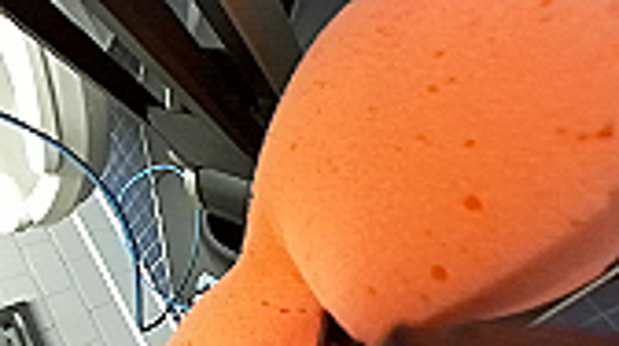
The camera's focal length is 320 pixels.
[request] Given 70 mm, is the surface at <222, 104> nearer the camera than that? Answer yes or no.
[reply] no
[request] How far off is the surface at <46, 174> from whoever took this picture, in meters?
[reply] approx. 0.440 m
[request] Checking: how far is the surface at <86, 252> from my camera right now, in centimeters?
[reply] approx. 102.7 cm
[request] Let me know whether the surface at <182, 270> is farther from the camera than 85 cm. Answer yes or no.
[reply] no
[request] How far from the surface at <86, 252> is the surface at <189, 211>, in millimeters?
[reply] approx. 804 mm
